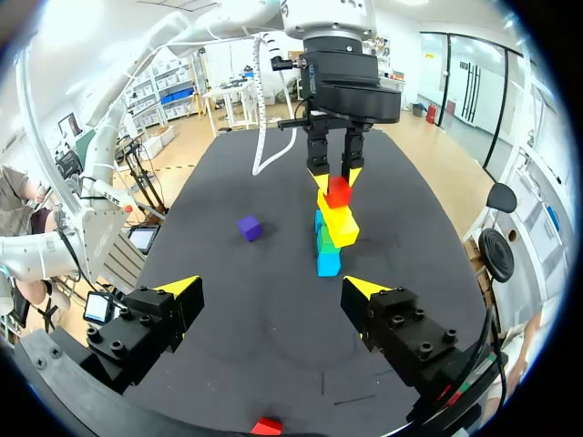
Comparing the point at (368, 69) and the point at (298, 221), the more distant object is the point at (298, 221).
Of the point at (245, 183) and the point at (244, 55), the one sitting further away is the point at (244, 55).
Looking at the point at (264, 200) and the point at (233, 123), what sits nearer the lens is the point at (264, 200).
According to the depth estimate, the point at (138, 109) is 130.7 inches from the camera.
